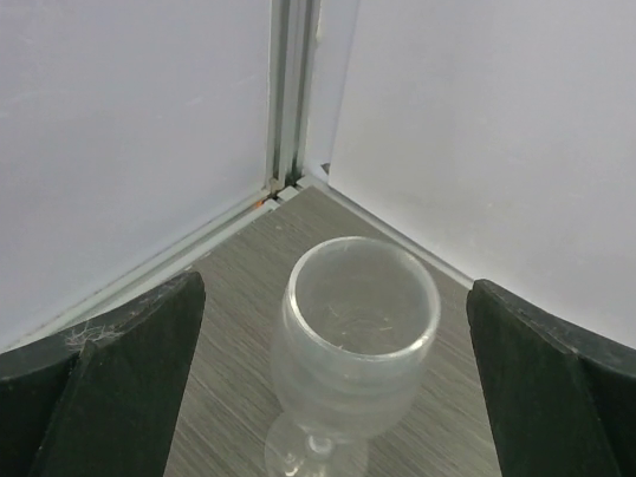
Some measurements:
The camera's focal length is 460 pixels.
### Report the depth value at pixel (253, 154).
roughly 47.9 cm

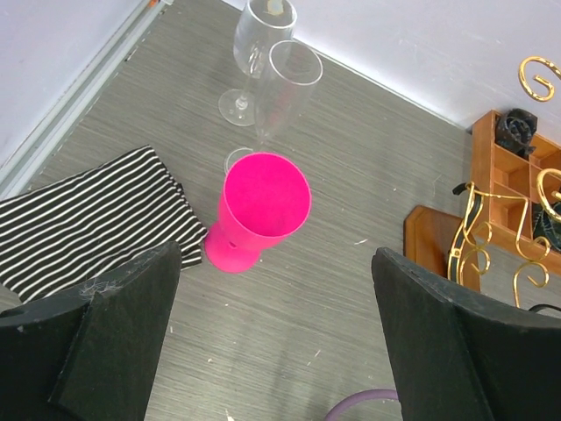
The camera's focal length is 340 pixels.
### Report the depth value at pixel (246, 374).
roughly 40.1 cm

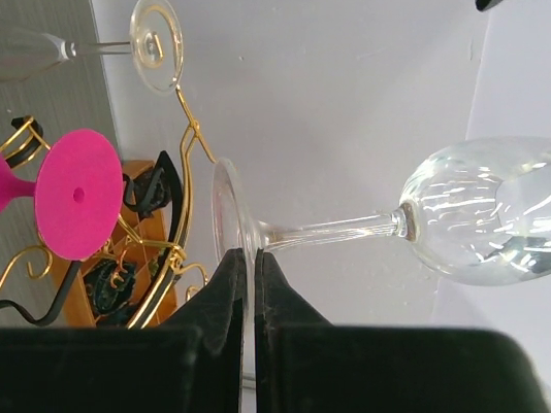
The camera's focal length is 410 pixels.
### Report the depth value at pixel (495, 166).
roughly 17.2 cm

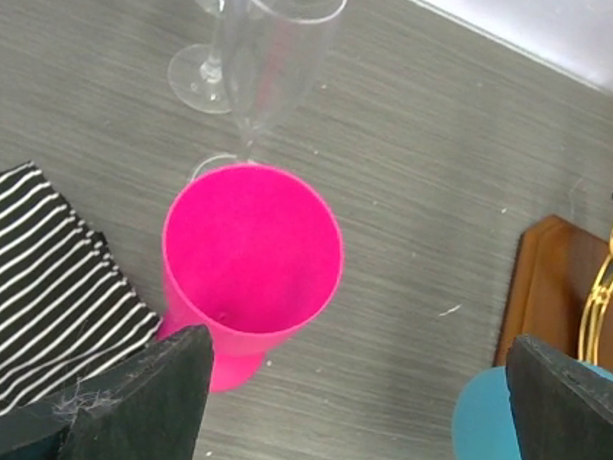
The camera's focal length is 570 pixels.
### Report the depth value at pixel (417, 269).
roughly 46.9 cm

